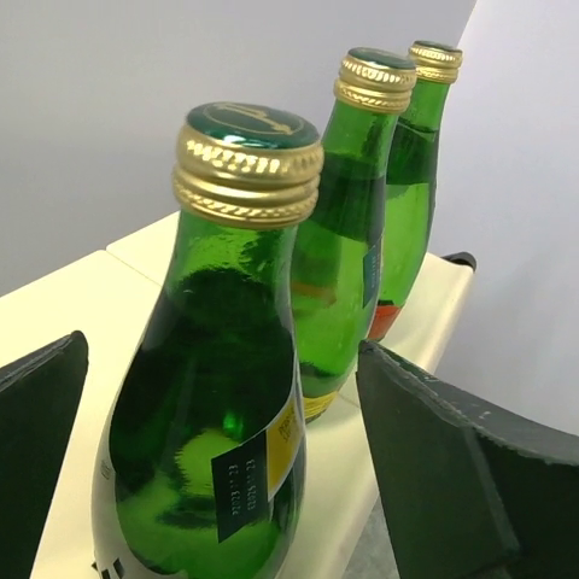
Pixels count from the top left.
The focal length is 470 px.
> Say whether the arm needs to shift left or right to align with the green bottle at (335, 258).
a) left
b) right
b
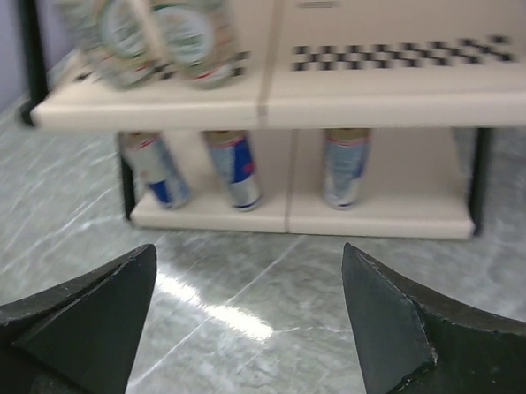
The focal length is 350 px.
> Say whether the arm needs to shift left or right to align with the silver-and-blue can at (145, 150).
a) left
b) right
a
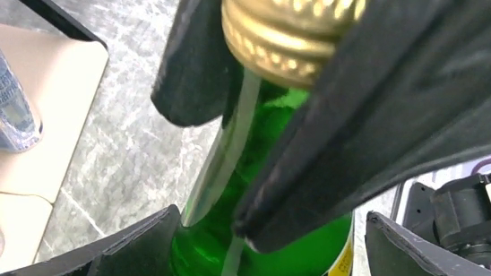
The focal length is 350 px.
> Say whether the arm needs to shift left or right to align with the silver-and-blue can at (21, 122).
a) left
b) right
a
